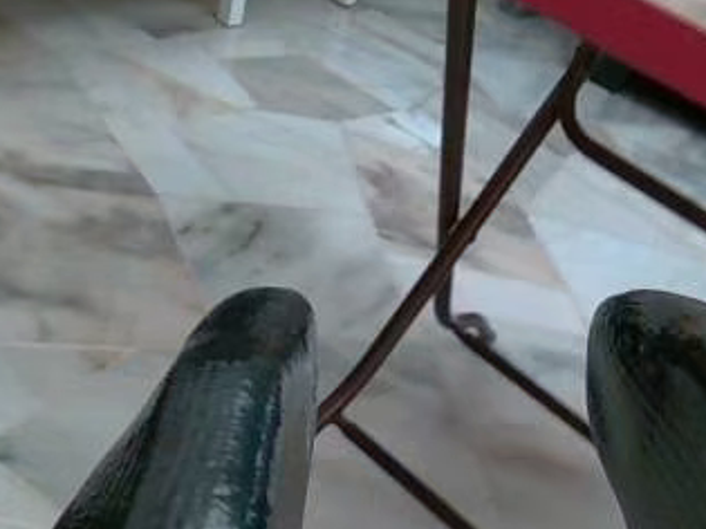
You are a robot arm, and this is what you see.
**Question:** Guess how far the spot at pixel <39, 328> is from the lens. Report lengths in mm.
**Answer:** Depth: 1131 mm.

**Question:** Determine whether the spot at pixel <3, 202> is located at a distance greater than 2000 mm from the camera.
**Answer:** no

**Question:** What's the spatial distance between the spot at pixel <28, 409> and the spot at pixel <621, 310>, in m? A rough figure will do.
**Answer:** They're about 1.02 m apart.

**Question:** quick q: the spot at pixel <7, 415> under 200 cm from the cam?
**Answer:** yes

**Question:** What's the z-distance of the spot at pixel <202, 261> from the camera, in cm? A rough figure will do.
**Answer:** Estimated at 133 cm.

